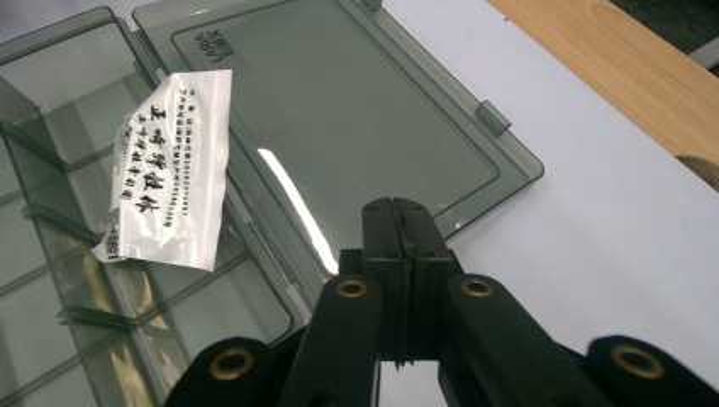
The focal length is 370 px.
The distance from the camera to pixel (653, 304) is 17 cm.
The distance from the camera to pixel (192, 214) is 14 cm.
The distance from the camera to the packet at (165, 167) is 15 cm.
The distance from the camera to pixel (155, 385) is 15 cm.
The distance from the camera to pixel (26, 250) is 18 cm.
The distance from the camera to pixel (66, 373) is 16 cm.
